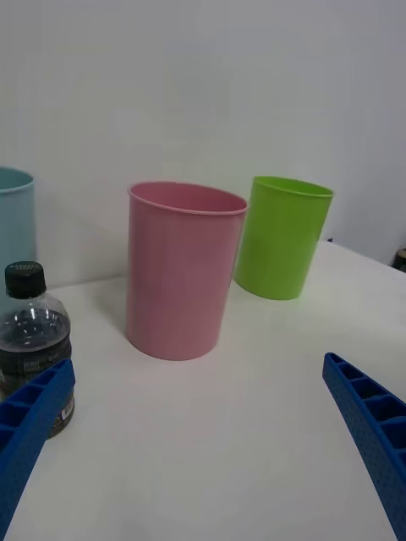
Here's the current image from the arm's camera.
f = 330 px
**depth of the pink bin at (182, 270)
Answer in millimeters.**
~406 mm

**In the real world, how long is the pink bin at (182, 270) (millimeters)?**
~268 mm

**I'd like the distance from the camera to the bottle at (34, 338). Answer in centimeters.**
~28.7 cm

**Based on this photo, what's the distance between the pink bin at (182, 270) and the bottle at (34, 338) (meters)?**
~0.180 m

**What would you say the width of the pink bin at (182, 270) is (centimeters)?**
~13.9 cm

